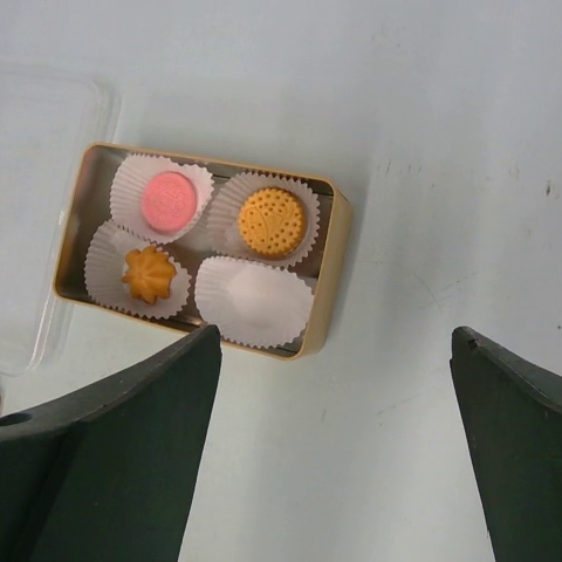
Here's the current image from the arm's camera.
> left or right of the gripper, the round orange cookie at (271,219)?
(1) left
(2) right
(1)
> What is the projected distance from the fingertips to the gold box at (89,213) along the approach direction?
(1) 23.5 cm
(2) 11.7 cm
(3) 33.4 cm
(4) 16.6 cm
(4)
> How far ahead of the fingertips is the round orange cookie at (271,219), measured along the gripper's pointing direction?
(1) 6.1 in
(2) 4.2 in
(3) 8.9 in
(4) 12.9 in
(1)
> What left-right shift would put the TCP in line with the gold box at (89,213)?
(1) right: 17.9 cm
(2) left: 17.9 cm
(2)
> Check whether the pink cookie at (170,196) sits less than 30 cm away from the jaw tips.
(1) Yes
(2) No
(1)
